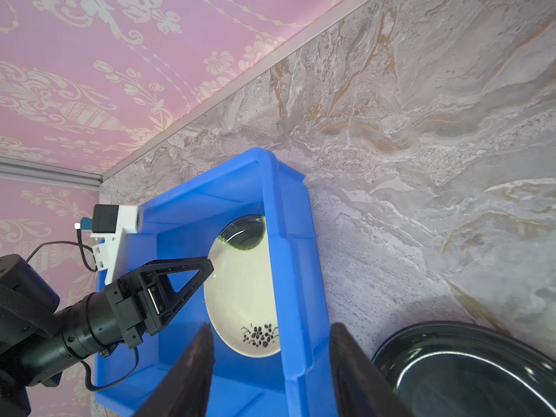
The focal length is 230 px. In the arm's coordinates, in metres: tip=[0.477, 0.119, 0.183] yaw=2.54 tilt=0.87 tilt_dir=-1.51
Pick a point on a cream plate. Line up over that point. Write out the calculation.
Cream plate: pixel (242, 289)
Going straight down, the gripper lands at: (371, 288)
Offset right in the image ≈ -0.159 m
Offset up in the image ≈ -0.012 m
Image right, in the arm's axes = (cos(yaw), sin(yaw)) = (cos(2.54), sin(2.54)) = (-0.824, 0.566)
Image up, in the arm's axes = (-sin(yaw), cos(yaw)) = (-0.566, -0.824)
Move = offset right * image right + offset up * image up = -0.159 * (-0.824, 0.566) + (-0.012) * (-0.566, -0.824) = (0.138, -0.080) m
Goal = tip + move = (0.477, 0.119) + (0.138, -0.080) = (0.615, 0.039) m
Distance to move = sqrt(0.138^2 + (-0.080)^2) = 0.160 m
Lined up before moving (within 0.02 m)? 0.160 >= 0.02, so no
